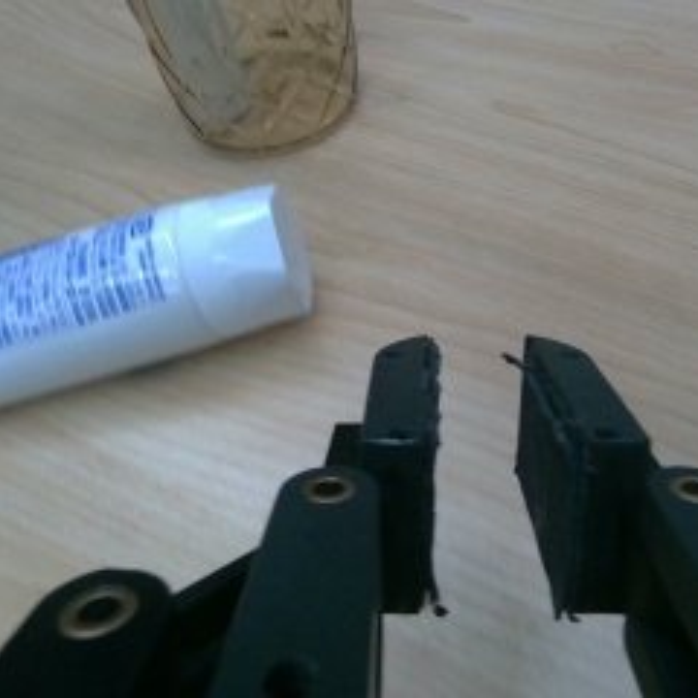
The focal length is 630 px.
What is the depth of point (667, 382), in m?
0.169
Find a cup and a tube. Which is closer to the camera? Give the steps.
Cup: pixel (254, 56), depth ≈ 20.5 cm
Tube: pixel (91, 303), depth ≈ 15.8 cm
Depths: 15.8 < 20.5
Closer to the camera: tube
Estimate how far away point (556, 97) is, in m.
0.243
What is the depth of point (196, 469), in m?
0.163
